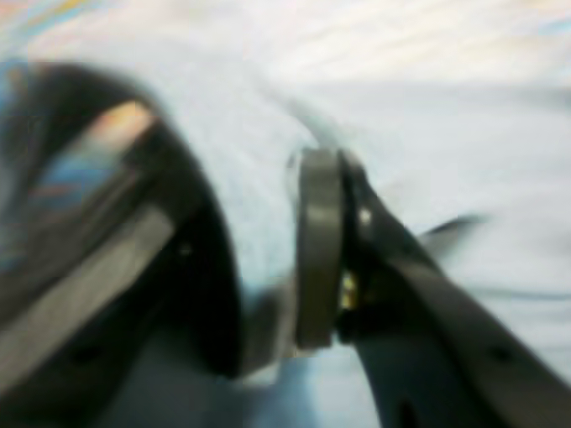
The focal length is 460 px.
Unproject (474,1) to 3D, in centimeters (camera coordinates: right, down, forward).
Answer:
(8.8, -9.8, 20.5)

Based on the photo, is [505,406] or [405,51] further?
[405,51]

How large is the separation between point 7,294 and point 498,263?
19.1cm

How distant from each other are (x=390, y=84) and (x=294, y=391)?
5.22 inches

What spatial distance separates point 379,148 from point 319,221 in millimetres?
99

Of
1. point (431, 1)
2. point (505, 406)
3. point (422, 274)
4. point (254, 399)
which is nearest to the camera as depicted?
point (505, 406)

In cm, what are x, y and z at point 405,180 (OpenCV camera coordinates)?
(5.0, -1.4, 18.7)

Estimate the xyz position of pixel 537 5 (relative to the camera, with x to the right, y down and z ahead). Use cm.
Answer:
(11.8, -9.8, 20.5)

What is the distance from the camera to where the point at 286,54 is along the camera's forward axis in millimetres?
199

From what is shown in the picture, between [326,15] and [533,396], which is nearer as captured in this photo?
[533,396]

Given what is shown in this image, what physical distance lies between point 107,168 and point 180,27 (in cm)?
7.0

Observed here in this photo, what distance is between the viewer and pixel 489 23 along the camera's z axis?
204 millimetres

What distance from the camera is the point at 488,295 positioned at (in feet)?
0.602

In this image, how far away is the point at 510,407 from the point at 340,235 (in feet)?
0.165

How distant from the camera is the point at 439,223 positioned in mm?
186

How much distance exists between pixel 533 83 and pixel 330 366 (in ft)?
0.495

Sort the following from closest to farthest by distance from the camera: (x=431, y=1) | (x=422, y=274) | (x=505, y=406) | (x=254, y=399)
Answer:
(x=505, y=406), (x=422, y=274), (x=254, y=399), (x=431, y=1)

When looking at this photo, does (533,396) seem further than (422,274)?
No

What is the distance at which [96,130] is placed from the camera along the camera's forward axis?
0.181m

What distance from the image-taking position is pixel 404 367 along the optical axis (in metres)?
0.079

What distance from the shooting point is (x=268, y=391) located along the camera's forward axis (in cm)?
17.6

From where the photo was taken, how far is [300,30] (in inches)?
7.89

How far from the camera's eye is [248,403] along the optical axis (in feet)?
0.575
